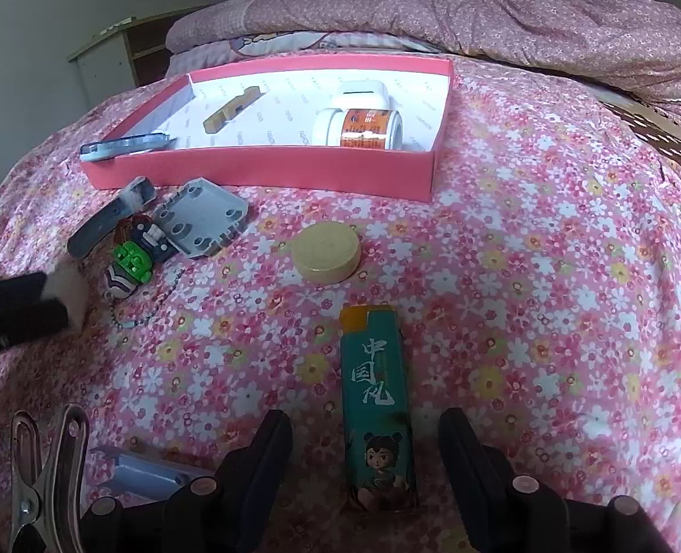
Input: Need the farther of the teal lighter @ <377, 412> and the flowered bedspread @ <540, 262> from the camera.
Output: flowered bedspread
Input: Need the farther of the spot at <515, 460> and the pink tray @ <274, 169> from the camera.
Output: pink tray @ <274, 169>
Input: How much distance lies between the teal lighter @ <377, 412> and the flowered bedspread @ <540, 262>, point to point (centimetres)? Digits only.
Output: 10.8
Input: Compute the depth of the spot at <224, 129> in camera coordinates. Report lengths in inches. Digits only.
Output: 10.8
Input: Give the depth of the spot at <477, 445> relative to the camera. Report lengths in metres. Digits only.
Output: 0.083
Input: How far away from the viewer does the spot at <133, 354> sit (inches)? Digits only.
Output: 5.9
